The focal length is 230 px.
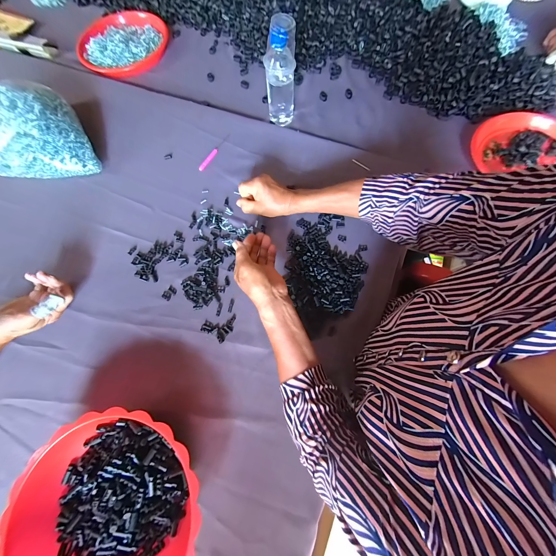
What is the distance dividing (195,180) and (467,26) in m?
0.805

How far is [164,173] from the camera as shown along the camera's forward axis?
533mm

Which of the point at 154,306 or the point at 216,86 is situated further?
the point at 216,86

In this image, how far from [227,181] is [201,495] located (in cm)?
56.3

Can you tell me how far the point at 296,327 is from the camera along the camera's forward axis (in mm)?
326

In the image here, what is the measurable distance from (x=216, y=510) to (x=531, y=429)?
411 mm

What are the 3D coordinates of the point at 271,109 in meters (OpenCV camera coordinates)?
(-0.017, -0.422, 0.586)

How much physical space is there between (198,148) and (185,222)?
0.668ft

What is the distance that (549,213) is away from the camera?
0.197m

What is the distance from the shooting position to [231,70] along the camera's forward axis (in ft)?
2.153

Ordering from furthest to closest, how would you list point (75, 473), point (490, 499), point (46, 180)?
point (46, 180) > point (75, 473) > point (490, 499)

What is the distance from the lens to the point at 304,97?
609mm

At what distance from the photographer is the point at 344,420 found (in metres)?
0.297

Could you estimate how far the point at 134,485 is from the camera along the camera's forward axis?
1.004ft

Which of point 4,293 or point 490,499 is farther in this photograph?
point 4,293

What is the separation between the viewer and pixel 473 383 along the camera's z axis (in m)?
0.174

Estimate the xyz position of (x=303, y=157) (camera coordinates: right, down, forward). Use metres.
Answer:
(0.058, -0.273, 0.532)

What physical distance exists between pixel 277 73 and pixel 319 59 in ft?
0.937

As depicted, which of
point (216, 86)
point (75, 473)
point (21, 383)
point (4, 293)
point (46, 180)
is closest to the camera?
point (75, 473)

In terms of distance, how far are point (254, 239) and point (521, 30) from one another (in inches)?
38.23

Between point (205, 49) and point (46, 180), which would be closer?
point (46, 180)

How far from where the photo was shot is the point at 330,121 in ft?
1.916

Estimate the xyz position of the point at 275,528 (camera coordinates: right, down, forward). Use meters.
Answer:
(-0.003, 0.358, 0.335)
